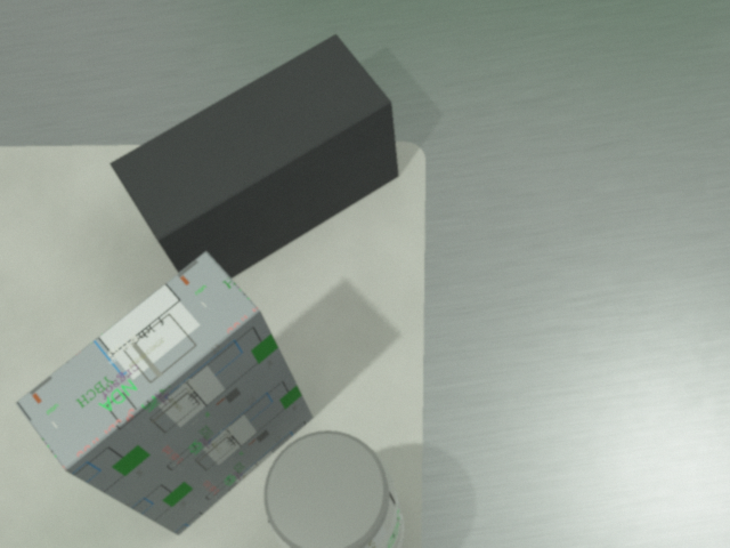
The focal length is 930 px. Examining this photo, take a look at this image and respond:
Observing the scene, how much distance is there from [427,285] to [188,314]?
0.215m

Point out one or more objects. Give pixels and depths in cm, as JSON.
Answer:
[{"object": "jar", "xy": [332, 494], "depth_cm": 41.3}, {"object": "box", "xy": [172, 400], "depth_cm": 39.5}]

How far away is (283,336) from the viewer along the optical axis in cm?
57.0

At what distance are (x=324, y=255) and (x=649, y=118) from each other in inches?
9.16

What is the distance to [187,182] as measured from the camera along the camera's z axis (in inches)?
20.46

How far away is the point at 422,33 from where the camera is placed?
655 millimetres

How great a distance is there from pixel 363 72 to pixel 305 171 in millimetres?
67

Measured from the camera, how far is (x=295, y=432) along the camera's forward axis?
54.2 cm

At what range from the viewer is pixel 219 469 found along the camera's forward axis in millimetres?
496

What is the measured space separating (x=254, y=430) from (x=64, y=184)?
0.801ft

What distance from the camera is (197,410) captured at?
1.381ft

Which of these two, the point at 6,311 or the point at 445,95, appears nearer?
the point at 6,311

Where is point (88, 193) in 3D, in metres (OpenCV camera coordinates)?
(-0.185, -0.054, 0.624)

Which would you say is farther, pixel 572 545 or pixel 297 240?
pixel 297 240

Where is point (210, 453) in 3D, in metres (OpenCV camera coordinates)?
(-0.078, 0.091, 0.470)

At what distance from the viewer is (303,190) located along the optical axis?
553mm

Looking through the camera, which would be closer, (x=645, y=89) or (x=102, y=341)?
(x=102, y=341)

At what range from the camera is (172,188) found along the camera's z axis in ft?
1.702
